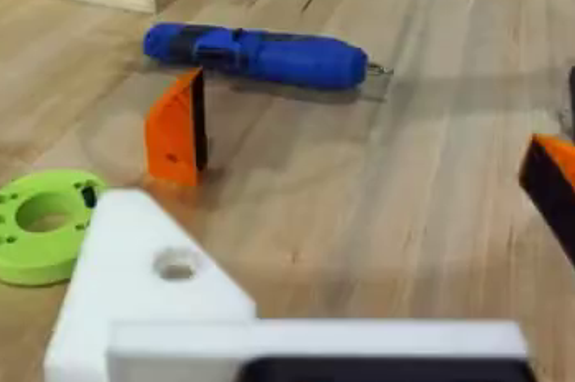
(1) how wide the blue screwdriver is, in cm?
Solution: Something like 4.2 centimeters.
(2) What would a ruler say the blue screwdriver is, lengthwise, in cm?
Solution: 22.8 centimeters end to end.
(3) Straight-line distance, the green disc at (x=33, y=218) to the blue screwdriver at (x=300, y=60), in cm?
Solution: About 24.9 centimeters, straight-line.
